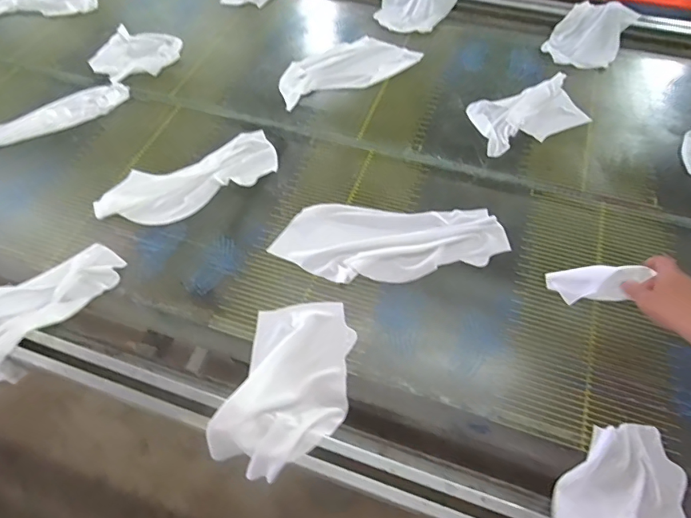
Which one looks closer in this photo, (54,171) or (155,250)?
(155,250)

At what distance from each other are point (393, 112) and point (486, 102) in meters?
0.223

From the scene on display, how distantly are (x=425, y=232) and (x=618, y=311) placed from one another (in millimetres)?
375

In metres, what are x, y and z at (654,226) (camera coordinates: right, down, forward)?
(0.636, -0.068, 0.923)

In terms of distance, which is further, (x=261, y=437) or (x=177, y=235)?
(x=177, y=235)

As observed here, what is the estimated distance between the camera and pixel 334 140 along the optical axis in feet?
3.442

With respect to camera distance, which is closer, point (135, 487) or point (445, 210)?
point (445, 210)

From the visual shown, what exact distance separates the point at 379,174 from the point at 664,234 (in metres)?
0.598

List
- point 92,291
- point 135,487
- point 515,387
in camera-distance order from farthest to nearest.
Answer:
point 135,487 → point 92,291 → point 515,387

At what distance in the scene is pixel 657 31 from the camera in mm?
1276

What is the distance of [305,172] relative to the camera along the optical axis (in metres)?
0.999

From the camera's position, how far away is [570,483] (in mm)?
643

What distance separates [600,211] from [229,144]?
81.0cm

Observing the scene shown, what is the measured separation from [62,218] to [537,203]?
1.005m

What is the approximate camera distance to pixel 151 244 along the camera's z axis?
916mm

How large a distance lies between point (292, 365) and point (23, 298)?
0.512 m

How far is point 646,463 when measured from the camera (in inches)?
26.60

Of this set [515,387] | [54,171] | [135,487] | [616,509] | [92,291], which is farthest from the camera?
[135,487]

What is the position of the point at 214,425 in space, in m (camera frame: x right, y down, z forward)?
(-0.190, 0.242, 0.672)

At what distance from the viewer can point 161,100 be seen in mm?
1200

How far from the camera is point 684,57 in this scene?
1280 mm

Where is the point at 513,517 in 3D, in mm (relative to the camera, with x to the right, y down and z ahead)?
(230, 354, 619)

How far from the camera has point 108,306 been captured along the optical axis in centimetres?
85.6
